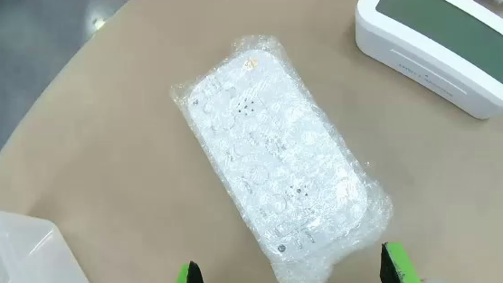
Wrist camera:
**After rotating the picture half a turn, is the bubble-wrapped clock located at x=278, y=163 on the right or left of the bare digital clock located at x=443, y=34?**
right

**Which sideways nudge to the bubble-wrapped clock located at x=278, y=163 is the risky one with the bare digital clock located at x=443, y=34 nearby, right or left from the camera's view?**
right

